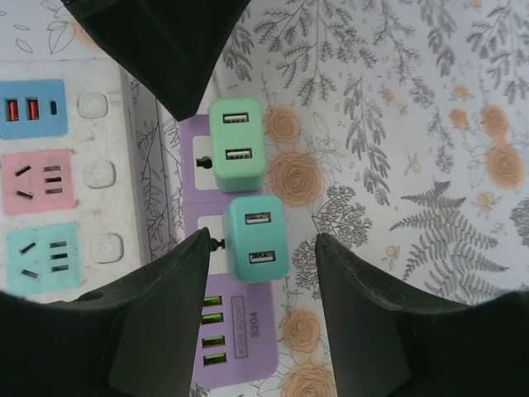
in the photo, does the teal plug seen at column 256, row 238 have to go down or up to get to the green plug seen at column 237, row 145?
up
The gripper should line up with the green plug seen at column 237, row 145; which way should it move sideways?
left
